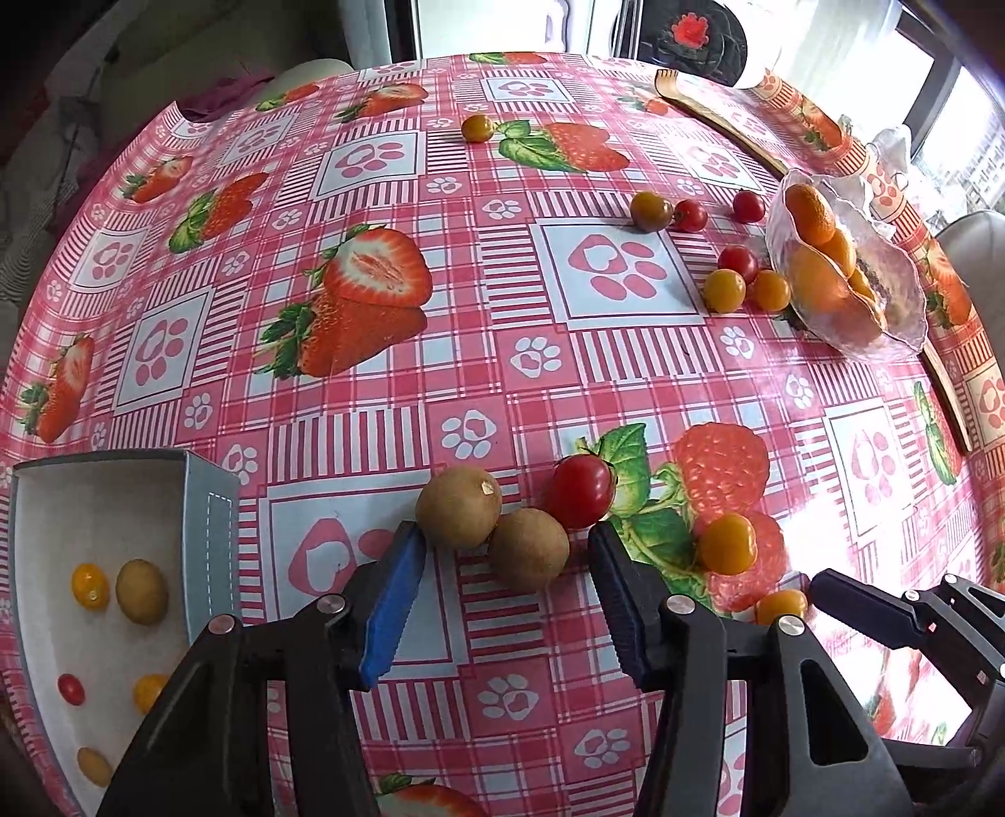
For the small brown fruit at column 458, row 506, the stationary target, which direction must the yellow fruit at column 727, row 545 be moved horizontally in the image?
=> Left
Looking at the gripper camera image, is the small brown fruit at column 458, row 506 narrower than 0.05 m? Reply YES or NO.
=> YES
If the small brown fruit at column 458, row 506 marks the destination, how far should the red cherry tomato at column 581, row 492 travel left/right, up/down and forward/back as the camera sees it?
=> Left 0.036 m, then down 0.002 m, then back 0.009 m
